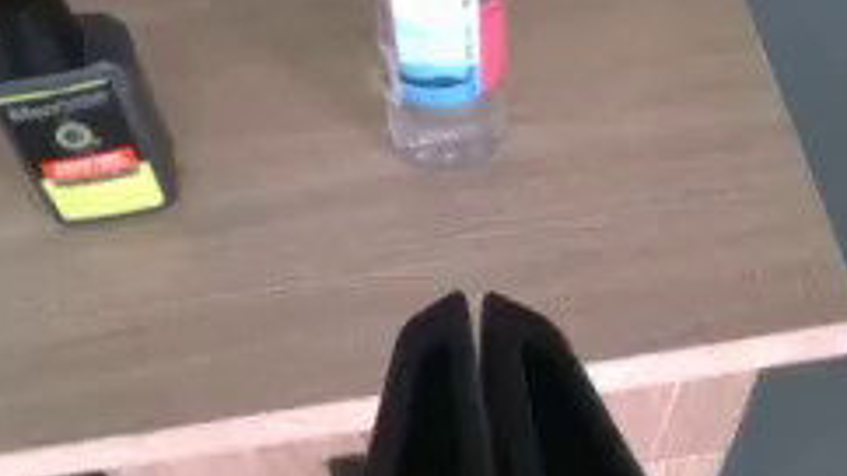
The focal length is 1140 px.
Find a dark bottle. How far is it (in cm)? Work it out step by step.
Position in the image: (71, 110)
Opposite edges: (0, 126), (139, 60)
Span in the image = √((139 - 0)² + (126 - 60)²) = 154 px
Actual span ≈ 6.7 cm
Distance from the camera = focal length · actual span / span in the image = 1140 · 6.7 / 154 = 49.6 cm
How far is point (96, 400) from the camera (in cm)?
51.2
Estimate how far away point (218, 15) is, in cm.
61.0
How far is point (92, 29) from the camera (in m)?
0.480
